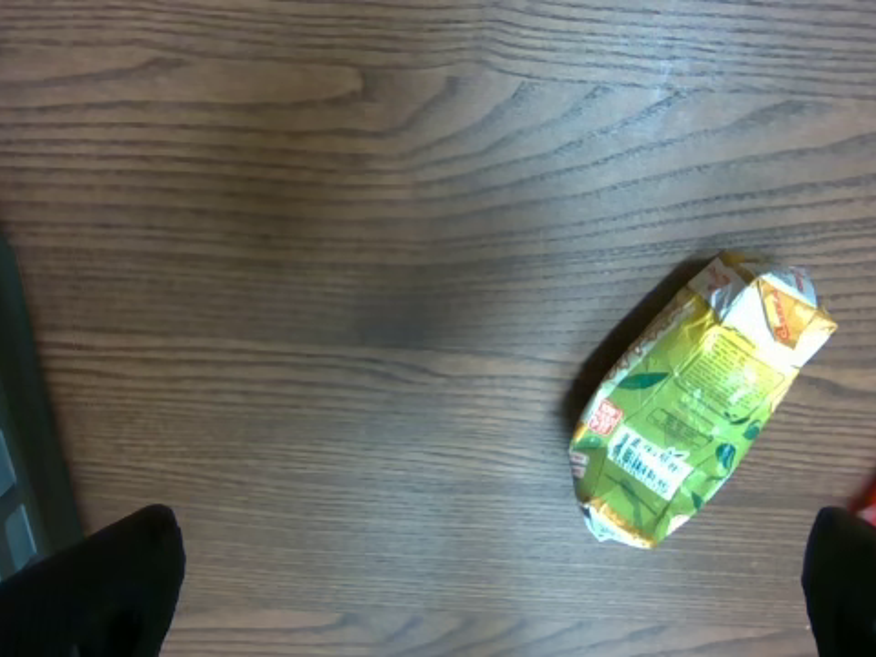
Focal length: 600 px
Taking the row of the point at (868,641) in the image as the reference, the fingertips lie above it.
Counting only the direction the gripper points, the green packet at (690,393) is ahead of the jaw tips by 138mm.
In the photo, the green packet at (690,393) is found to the right of the gripper.
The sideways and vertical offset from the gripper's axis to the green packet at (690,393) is 85mm to the right and 59mm down.
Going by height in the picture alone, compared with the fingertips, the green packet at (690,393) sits higher.
